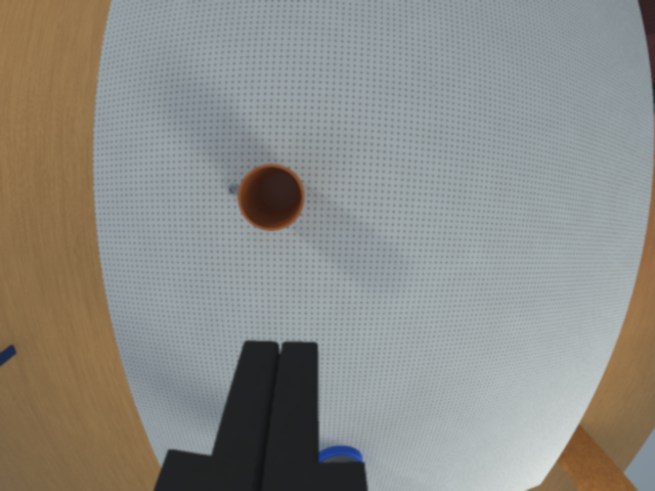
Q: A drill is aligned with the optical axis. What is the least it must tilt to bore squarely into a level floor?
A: 14°
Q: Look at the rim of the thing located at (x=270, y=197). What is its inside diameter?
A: 6 cm
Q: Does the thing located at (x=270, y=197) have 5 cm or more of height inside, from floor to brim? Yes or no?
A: yes
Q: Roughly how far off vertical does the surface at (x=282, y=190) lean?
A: 90°
